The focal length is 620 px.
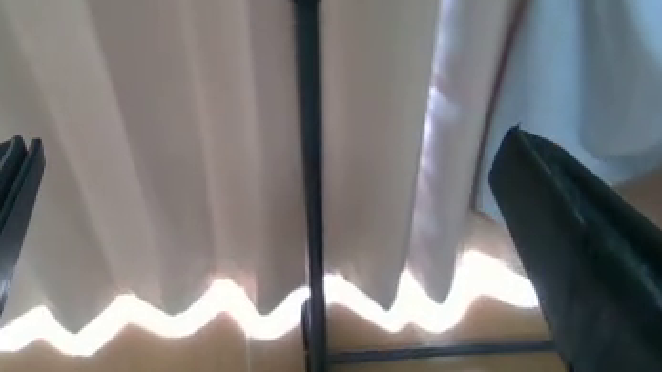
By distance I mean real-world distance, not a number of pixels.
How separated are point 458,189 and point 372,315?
33.6 centimetres

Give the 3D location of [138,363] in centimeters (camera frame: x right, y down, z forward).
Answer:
(-35.3, 32.7, 110.1)

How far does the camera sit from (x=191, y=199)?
36.82 inches

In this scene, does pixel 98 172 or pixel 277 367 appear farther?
pixel 277 367

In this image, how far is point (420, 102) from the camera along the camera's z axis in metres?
0.806

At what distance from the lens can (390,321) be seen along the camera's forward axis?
3.767ft

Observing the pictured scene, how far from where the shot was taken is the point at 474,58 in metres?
0.758

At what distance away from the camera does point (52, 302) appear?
1.057 metres

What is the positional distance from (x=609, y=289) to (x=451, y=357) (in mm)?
1045

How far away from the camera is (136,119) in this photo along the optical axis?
773 millimetres

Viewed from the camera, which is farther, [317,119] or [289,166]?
[289,166]

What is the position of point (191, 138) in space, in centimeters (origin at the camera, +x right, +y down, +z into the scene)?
(-19.4, -6.6, 84.7)

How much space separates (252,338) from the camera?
1.134m

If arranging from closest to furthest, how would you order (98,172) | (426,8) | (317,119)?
1. (317,119)
2. (426,8)
3. (98,172)

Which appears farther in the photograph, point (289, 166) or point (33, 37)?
point (289, 166)

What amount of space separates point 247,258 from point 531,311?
0.507 meters

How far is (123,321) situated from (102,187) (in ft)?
1.220

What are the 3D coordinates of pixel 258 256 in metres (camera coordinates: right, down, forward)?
(-0.121, 0.115, 1.011)

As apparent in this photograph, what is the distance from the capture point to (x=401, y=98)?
0.811 meters

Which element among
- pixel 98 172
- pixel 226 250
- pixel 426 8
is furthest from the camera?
pixel 226 250

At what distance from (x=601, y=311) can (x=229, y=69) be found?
66.9 centimetres

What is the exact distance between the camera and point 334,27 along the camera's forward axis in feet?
2.488

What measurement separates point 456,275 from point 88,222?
645 mm
